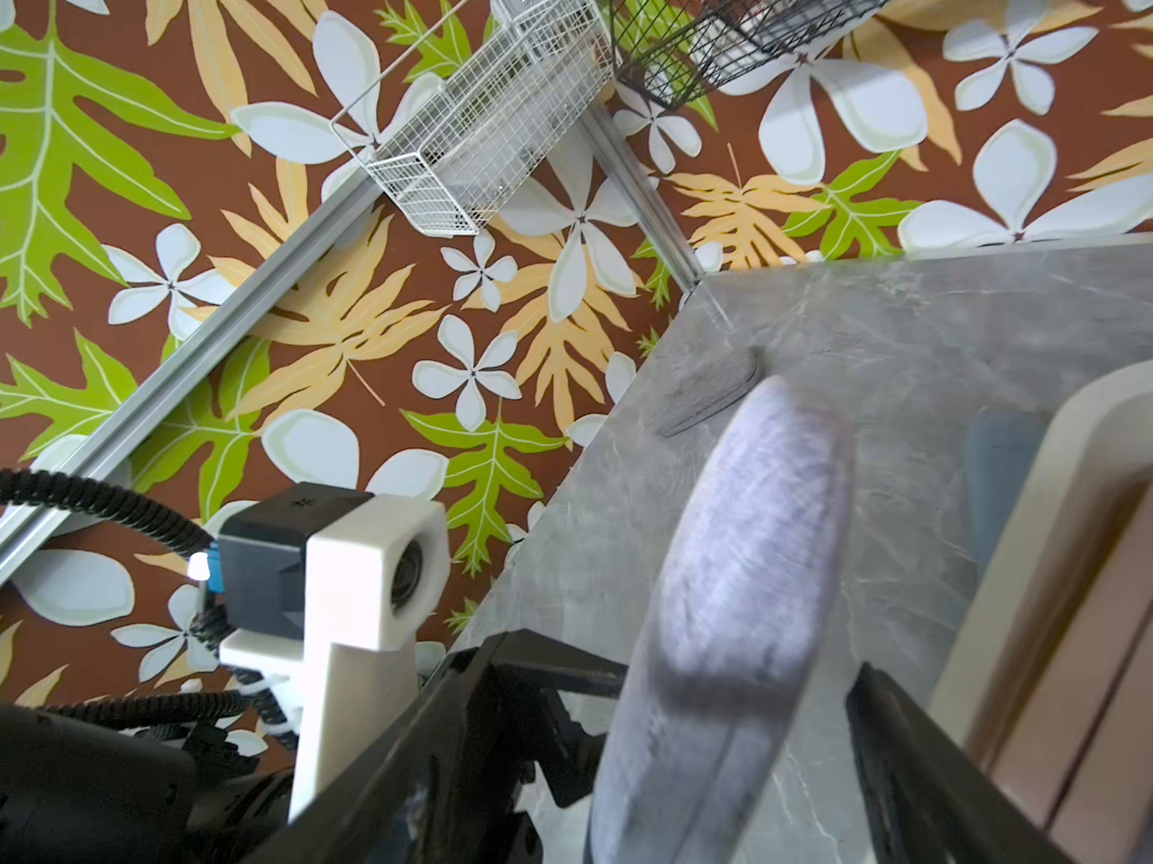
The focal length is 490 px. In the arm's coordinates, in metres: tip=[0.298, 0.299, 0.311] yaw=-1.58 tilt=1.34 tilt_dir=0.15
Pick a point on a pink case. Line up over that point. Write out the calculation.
Pink case: pixel (1120, 644)
Where the gripper would land: below the picture
Gap right in the picture ≈ 0.099 m
Gap up in the picture ≈ 0.038 m
Picture right, in the arm's axes = (cos(yaw), sin(yaw)) = (cos(-1.58), sin(-1.58)) = (-0.009, -1.000)
Picture up, in the arm's axes = (-sin(yaw), cos(yaw)) = (1.000, -0.009)
Move = gap right · picture right + gap up · picture up = 0.099 · (-0.009, -1.000) + 0.038 · (1.000, -0.009) = (0.037, -0.099) m
Target = tip + move = (0.298, 0.299) + (0.037, -0.099) = (0.335, 0.200) m
Length of the move = √(0.037² + (-0.099)²) = 0.106 m
Lined up already (within 0.02 m)? 0.106 ≥ 0.02, so no
